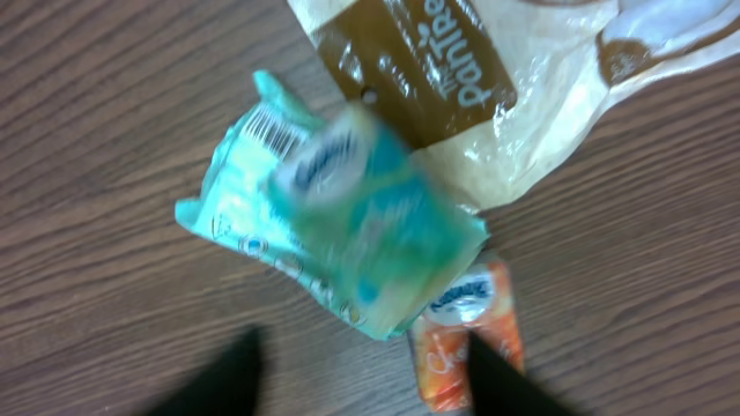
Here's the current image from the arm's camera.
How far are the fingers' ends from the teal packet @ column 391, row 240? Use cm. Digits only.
4.1
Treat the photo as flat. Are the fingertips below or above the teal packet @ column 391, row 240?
below
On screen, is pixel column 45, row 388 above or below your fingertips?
below
